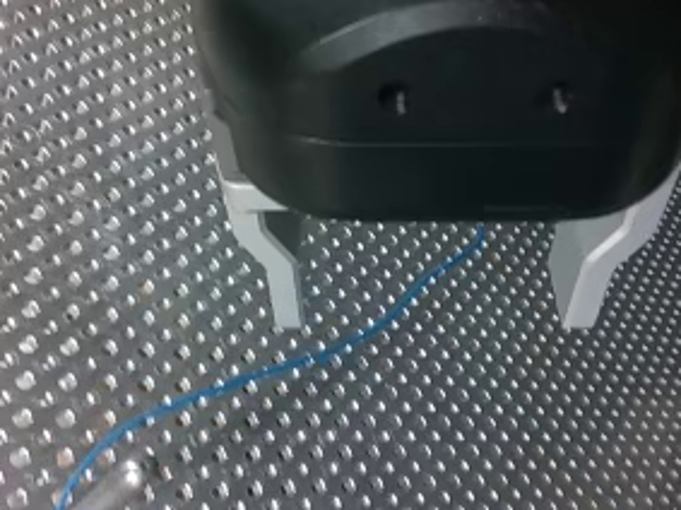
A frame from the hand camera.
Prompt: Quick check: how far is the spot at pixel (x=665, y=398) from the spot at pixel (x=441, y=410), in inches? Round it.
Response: 9 in

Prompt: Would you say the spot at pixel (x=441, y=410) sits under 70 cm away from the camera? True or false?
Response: true

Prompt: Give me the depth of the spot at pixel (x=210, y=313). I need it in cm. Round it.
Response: 45 cm

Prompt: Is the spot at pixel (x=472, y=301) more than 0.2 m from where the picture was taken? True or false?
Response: true

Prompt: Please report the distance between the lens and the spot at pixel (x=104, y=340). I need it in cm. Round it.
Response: 41 cm

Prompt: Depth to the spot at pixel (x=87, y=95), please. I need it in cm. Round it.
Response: 48 cm

